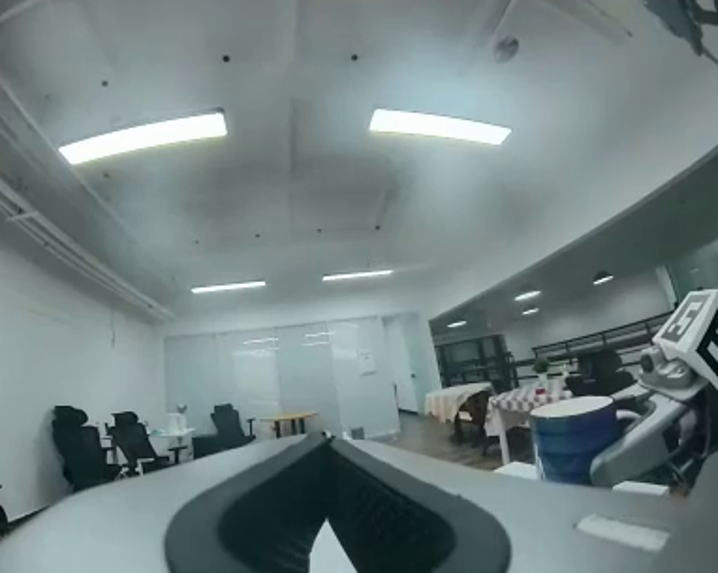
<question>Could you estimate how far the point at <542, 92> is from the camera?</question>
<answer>8.5 feet</answer>
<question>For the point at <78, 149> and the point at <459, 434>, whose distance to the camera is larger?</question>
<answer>the point at <459, 434></answer>
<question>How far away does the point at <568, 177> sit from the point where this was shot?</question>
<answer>9.0 feet</answer>
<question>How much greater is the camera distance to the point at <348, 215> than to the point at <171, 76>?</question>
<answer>9.5 feet</answer>
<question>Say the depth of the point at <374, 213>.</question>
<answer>15.8 feet</answer>
